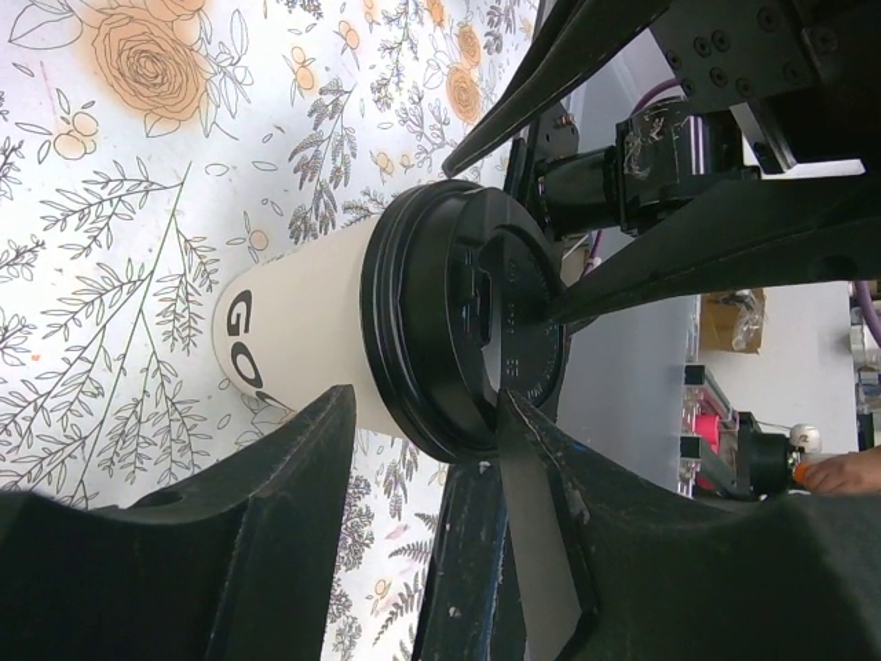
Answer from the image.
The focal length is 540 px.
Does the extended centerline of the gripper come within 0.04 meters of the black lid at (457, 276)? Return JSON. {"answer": true}
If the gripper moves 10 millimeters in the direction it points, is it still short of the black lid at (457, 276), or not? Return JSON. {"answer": true}
